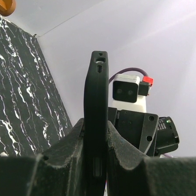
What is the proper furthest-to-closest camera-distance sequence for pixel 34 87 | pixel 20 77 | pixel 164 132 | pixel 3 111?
pixel 34 87 > pixel 20 77 > pixel 3 111 > pixel 164 132

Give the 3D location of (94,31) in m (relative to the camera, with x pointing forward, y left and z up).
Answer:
(0.870, 0.015, 0.305)

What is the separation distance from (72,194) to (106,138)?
0.137 ft

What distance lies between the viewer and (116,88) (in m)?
0.312

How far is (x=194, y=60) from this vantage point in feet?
2.489

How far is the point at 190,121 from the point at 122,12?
552 mm

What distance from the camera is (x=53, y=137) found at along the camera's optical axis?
652 millimetres

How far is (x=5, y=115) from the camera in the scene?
0.473m

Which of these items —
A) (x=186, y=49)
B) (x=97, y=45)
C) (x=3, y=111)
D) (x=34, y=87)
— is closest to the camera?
(x=3, y=111)

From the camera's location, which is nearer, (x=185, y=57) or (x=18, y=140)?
(x=18, y=140)

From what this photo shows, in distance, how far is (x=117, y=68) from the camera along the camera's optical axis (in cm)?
84.4

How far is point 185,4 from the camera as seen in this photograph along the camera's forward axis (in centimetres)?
76.7

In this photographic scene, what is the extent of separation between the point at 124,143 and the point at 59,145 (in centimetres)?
3.2

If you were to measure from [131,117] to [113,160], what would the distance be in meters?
0.226

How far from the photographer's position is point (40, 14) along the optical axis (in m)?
0.785

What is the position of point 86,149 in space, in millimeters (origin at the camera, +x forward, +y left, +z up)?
(100, 6, -27)

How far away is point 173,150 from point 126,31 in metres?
0.603

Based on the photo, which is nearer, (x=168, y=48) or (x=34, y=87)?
(x=34, y=87)

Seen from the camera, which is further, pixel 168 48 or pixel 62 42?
pixel 62 42

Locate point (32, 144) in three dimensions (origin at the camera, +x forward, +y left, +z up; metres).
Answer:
(0.521, 0.184, -0.129)

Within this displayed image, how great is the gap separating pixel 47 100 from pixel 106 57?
2.092 feet

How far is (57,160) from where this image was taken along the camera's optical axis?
0.072 m

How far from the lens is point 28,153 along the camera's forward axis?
489 millimetres
